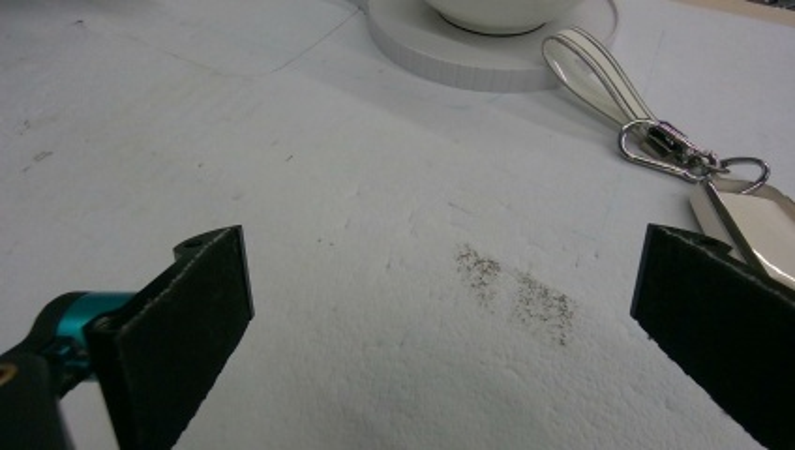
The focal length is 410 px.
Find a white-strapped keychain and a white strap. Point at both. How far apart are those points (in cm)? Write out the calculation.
White-strapped keychain: at (743, 210), depth ≈ 16.9 cm
White strap: at (578, 57), depth ≈ 22.6 cm
Difference in the image plane ≈ 9.8 cm
Depth difference = 22.6 - 16.9 = 5.7 cm
Total distance = √(difference in the image plane² + depth difference²) = √(9.8² + 5.7²) = 11.3 cm
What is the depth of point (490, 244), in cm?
17.3
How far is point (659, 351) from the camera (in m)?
0.14
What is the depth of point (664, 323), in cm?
8.5
